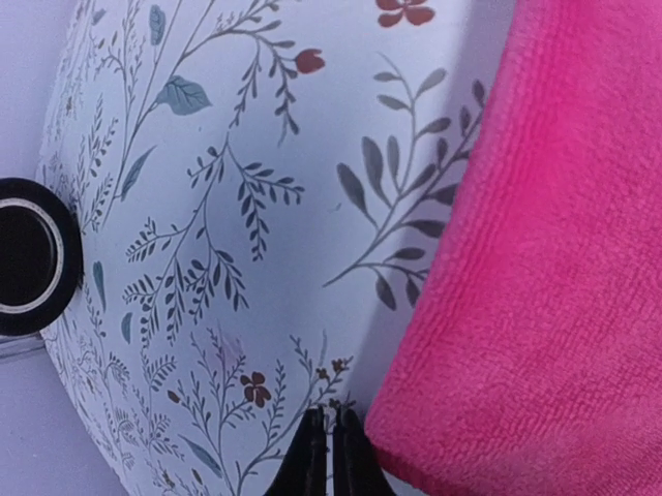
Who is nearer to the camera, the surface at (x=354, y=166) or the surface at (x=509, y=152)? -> the surface at (x=509, y=152)
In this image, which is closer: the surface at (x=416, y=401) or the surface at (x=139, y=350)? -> the surface at (x=416, y=401)
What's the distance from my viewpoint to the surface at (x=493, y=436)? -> 6.0 centimeters
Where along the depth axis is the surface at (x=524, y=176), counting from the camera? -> 5.5 centimeters
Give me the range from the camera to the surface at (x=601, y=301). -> 4.9 centimeters
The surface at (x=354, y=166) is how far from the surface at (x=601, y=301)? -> 6.4 centimeters
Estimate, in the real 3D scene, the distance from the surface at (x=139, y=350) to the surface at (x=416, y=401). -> 15.2 centimeters
